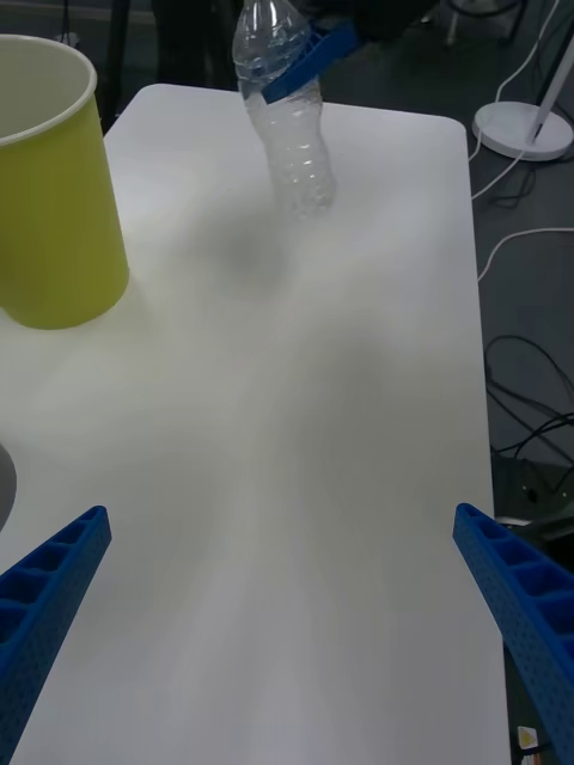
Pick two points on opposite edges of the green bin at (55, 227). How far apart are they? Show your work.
True size ~ 27.8 cm
Edges: (64, 46), (64, 329)
Size in pixels = 329 - 46 = 283 px
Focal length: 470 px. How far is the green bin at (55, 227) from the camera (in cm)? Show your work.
Distance from the camera = focal length * true size / size in pixels = 470 * 27.8 / 283 = 46.2 cm
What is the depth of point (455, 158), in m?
0.747
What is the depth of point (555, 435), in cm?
138.9
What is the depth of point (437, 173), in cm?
72.1
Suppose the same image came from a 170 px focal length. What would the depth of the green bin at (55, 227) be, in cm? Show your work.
Distance from the camera = focal length * true size / size in pixels = 170 * 27.8 / 283 = 16.7 cm
